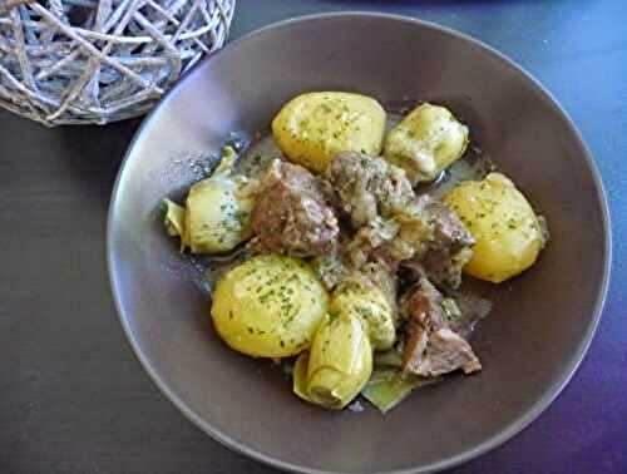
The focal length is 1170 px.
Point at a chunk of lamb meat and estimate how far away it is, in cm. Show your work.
Pixel: (432, 335)
Opposite edges: (410, 289), (449, 371)
Apparent size = sqrt((449 - 410)^2 + (371 - 289)^2) = 91 px
Actual size: about 4.4 cm
Depth = focal length * actual size / apparent size = 1170 * 4.4 / 91 = 56.6 cm
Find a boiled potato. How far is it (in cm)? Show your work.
Pixel: (268, 306)
Opposite edges: (212, 317), (327, 296)
Apparent size = sqrt((327 - 212)^2 + (317 - 296)^2) = 117 px
Actual size: about 5.7 cm
Depth = focal length * actual size / apparent size = 1170 * 5.7 / 117 = 57.0 cm
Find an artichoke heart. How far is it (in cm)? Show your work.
Pixel: (335, 363)
Opposite edges: (315, 403), (359, 317)
Apparent size = sqrt((359 - 315)^2 + (403 - 317)^2) = 97 px
Actual size: about 4.5 cm
Depth = focal length * actual size / apparent size = 1170 * 4.5 / 97 = 54.3 cm
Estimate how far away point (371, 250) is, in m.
0.585
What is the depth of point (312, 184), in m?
0.603
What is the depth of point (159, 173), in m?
0.618
